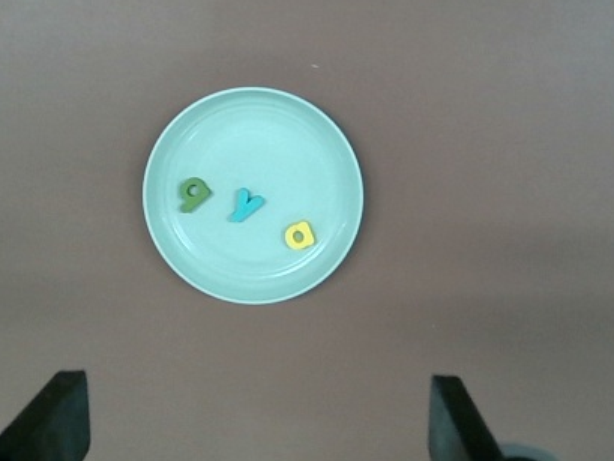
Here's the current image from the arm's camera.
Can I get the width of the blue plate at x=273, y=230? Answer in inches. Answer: My estimate is 7.7 in.
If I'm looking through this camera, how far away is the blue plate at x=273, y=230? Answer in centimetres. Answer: Close to 54.7 cm.
